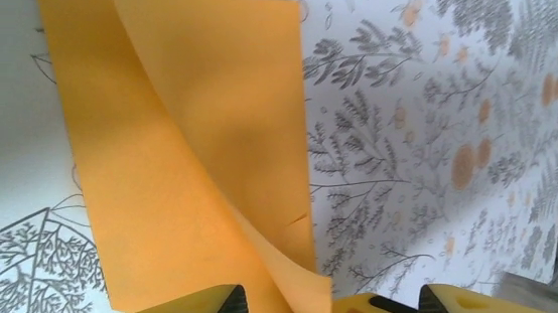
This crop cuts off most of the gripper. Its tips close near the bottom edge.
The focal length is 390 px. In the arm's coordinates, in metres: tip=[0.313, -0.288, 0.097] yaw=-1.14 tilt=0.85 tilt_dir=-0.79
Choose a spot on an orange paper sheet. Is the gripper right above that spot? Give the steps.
Orange paper sheet: at (182, 93)
Where the gripper would land: (173, 222)
Gap right in the image ≈ 0.007 m
Gap up in the image ≈ 0.049 m
Image right, in the arm's axes = (cos(yaw), sin(yaw)) = (cos(-1.14), sin(-1.14)) = (0.418, -0.909)
Image up, in the arm's axes = (-sin(yaw), cos(yaw)) = (0.909, 0.418)
Move = gap right * image right + gap up * image up = 0.007 * (0.418, -0.909) + 0.049 * (0.909, 0.418) = (0.047, 0.014) m
Target = tip + move = (0.313, -0.288) + (0.047, 0.014) = (0.360, -0.274) m
Distance to move = sqrt(0.047^2 + 0.014^2) = 0.049 m
Lined up (within 0.02 m)? 0.049 >= 0.02, so no
